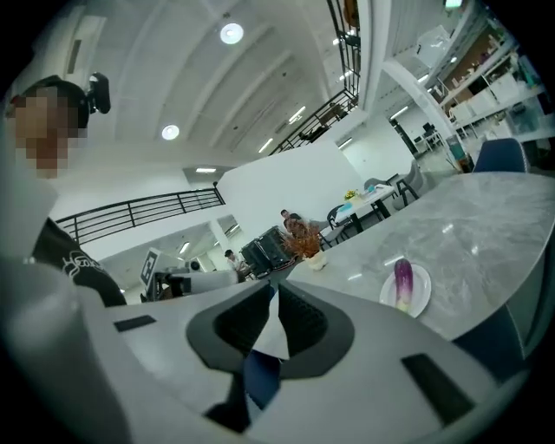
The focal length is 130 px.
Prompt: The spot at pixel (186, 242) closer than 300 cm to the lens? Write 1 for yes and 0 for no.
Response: 0

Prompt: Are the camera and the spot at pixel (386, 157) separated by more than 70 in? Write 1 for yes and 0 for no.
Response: 1

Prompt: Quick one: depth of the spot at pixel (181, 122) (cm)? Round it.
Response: Looks like 382 cm.

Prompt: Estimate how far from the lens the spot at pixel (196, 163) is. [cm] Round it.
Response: Estimated at 493 cm.

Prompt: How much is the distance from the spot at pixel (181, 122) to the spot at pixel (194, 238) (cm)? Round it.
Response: Best guess: 478 cm.

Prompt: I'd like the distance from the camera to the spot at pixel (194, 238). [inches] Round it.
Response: Estimated at 190 in.

